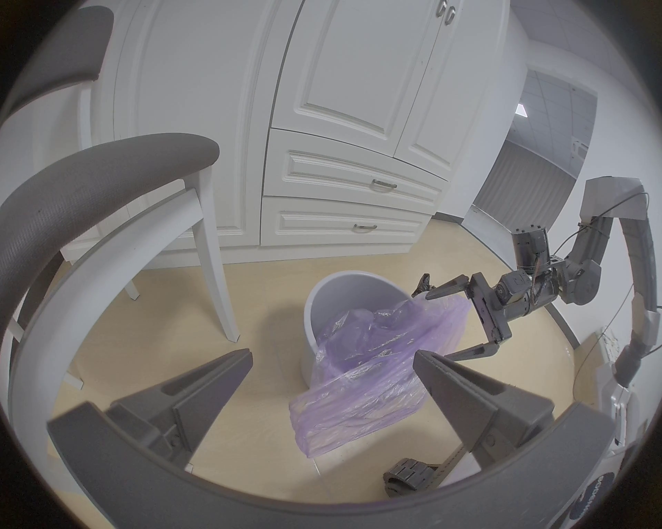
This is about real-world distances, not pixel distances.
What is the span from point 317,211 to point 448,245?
1.247m

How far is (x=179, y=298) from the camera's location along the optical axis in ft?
1.428

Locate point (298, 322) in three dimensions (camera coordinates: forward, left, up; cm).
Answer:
(50.2, 9.4, -16.8)

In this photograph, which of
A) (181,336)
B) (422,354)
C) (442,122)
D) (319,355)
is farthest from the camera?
(442,122)

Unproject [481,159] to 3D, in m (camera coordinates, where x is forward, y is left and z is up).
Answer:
(1.403, -1.658, 1.156)

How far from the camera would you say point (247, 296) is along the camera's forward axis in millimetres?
520

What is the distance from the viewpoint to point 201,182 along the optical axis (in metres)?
0.162

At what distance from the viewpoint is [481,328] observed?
0.662 meters

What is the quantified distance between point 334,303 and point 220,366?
0.301 m

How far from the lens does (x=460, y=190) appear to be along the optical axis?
63.62 inches

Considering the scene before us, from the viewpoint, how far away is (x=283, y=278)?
2.007 ft

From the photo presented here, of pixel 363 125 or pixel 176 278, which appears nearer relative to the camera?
pixel 363 125

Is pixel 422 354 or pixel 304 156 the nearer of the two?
pixel 422 354

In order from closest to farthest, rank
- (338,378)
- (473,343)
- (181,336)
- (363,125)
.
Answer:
(338,378), (181,336), (363,125), (473,343)

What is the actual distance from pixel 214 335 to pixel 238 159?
455 mm

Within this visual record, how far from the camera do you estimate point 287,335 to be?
463mm

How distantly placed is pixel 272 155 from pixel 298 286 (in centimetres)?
41.0

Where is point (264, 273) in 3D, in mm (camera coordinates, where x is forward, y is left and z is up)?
(608, 230, -29)

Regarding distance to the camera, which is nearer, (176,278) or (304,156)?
(304,156)

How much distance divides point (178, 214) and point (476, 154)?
2323 mm

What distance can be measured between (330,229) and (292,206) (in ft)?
0.581

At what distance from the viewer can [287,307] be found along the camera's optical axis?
53.1 centimetres

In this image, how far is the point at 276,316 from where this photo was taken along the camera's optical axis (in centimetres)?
49.8
